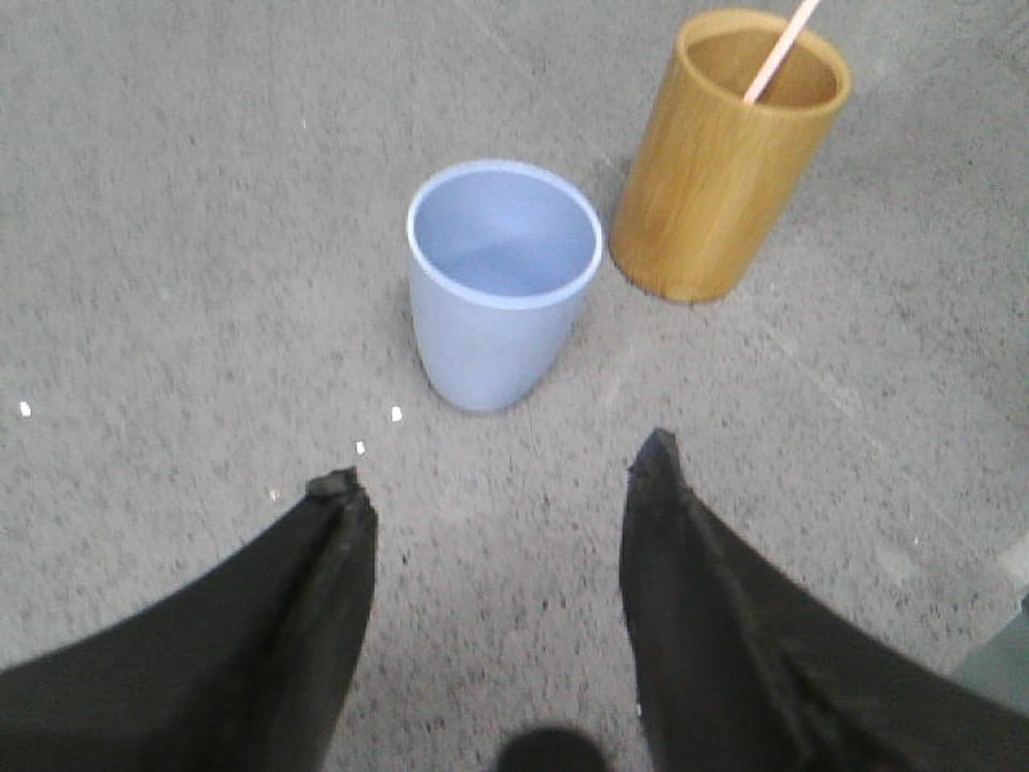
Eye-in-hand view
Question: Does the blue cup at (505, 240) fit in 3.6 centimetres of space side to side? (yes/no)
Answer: no

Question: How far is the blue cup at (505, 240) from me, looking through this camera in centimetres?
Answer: 36 centimetres

